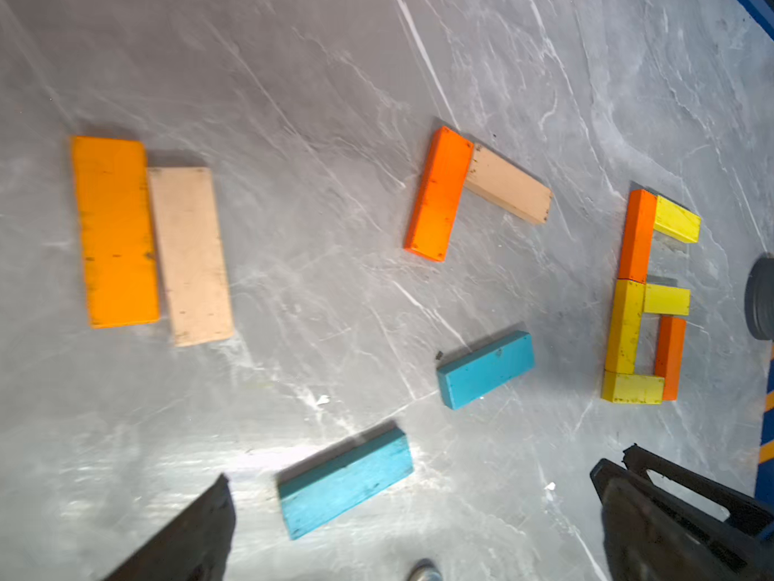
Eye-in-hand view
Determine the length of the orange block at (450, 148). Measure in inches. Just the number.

3.5

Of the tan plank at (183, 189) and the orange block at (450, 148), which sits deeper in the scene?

orange block

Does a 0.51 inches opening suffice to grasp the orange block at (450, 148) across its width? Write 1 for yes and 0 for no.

0

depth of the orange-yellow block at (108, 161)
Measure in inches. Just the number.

7.2

